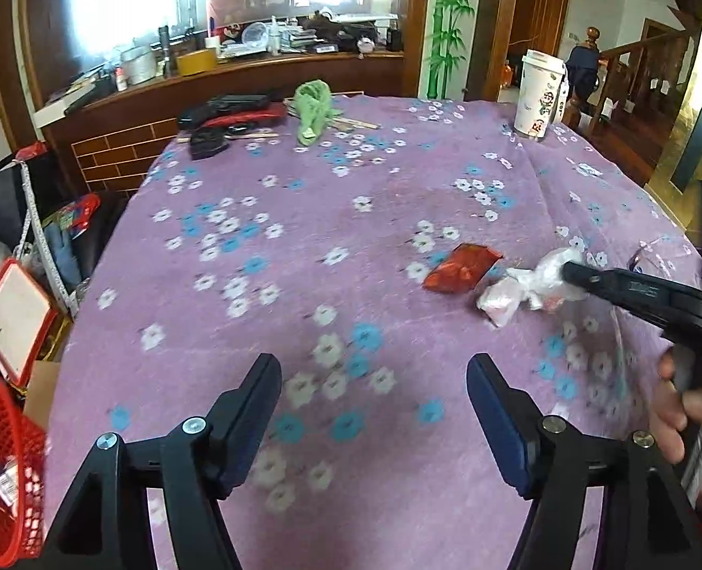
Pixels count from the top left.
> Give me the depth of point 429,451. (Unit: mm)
About 197 mm
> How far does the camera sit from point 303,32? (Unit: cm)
About 65.5 cm
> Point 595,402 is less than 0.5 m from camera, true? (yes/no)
Yes
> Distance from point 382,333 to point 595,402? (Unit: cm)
About 19.5 cm
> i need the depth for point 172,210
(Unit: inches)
About 14.5 in
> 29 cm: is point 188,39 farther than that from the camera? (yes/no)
Yes
